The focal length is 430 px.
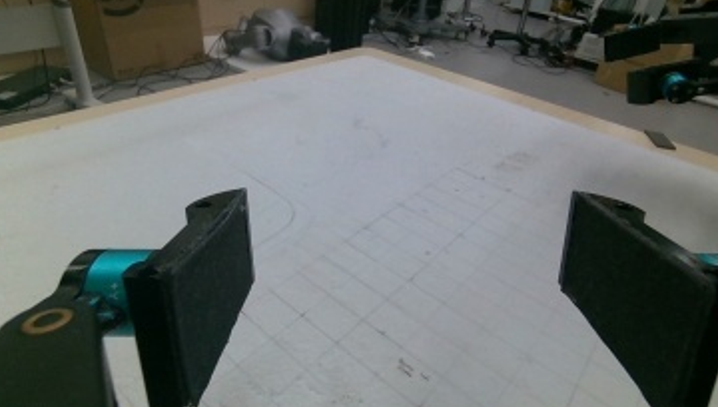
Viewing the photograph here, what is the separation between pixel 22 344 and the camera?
0.06 metres

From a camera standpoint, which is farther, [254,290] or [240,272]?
[254,290]

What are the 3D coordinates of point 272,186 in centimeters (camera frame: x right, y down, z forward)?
(-6.3, -1.3, 31.7)

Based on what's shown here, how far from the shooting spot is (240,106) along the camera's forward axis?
1.421ft

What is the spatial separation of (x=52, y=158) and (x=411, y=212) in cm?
27.0

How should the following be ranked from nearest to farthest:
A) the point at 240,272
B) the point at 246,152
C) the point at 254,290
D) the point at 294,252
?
the point at 240,272
the point at 254,290
the point at 294,252
the point at 246,152

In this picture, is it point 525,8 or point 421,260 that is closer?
point 421,260

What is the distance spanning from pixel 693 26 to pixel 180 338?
0.40m

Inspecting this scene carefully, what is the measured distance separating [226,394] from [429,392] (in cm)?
8.8

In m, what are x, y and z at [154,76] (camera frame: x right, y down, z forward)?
(-1.072, -0.665, 2.252)

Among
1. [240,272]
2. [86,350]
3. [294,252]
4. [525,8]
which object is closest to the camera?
[86,350]

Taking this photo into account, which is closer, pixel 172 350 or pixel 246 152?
pixel 172 350

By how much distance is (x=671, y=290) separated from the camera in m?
0.07

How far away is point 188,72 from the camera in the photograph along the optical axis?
2.32m

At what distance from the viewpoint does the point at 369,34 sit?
11.392ft

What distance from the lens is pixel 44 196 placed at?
0.931ft

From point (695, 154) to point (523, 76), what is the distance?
270.9 cm

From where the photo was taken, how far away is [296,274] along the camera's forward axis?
0.806ft

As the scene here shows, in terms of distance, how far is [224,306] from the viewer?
86mm

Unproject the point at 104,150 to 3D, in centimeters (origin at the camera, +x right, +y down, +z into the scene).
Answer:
(-19.9, -4.2, 33.8)

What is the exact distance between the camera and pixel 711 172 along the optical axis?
0.42 meters

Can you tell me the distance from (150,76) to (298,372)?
242.5cm

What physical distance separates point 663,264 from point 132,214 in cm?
28.3
